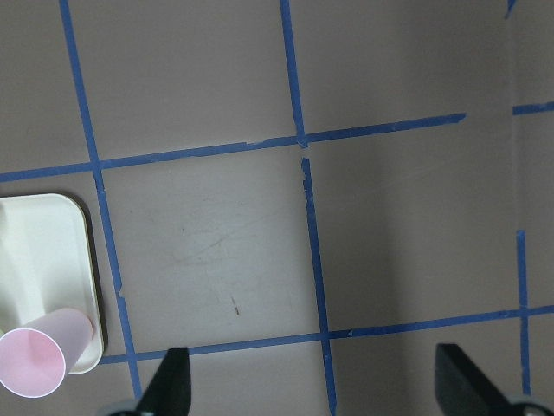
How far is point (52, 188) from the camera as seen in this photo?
0.469 m

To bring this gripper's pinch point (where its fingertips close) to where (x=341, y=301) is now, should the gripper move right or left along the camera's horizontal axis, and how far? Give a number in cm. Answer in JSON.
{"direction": "right", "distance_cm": 6.2}

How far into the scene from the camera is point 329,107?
0.450 meters

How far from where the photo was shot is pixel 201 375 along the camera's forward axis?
50.1cm

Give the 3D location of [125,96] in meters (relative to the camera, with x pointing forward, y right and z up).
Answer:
(0.452, -0.173, 0.127)

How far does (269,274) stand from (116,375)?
0.234 m

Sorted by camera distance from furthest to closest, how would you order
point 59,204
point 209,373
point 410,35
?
point 209,373 > point 59,204 > point 410,35

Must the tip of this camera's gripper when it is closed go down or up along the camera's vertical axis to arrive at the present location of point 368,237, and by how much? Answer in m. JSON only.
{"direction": "up", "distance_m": 0.025}

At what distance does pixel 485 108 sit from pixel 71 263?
0.511m

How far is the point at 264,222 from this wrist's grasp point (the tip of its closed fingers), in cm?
31.5

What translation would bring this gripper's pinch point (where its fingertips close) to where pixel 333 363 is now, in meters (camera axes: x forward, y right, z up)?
(0.336, 0.055, -0.133)

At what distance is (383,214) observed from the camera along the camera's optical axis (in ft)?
1.534

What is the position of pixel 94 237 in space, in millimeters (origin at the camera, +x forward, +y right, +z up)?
(477, -220, -34)

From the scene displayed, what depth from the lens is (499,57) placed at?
17.30 inches

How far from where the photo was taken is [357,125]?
17.83 inches

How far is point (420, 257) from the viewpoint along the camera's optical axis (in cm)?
47.5

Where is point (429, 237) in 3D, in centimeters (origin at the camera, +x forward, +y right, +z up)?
(47.1, 17.6, -3.2)

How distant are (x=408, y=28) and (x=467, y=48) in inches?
2.70

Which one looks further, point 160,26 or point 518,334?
point 518,334

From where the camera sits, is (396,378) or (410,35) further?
(396,378)

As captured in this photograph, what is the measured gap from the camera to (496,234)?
18.46 inches

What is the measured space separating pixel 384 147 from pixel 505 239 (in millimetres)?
180

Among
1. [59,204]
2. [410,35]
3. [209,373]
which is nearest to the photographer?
[410,35]

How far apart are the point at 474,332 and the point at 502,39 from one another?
1.111 feet

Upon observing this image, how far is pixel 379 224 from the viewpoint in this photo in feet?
1.540

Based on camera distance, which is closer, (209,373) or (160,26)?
(160,26)

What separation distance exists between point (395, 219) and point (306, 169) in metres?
0.119
